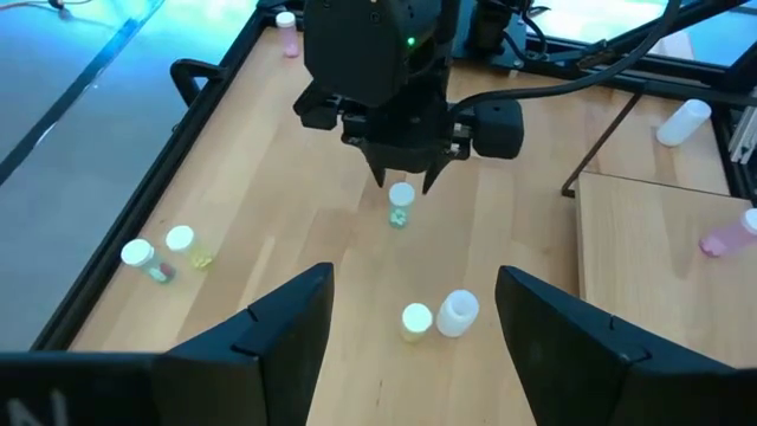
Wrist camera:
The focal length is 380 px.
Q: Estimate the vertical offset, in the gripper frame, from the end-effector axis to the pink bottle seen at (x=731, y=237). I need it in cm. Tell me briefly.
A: Shift 9 centimeters down.
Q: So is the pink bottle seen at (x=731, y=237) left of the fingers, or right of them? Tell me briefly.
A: I'm going with right.
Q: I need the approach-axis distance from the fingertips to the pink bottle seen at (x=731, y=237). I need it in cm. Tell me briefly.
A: Looks like 26 centimeters.
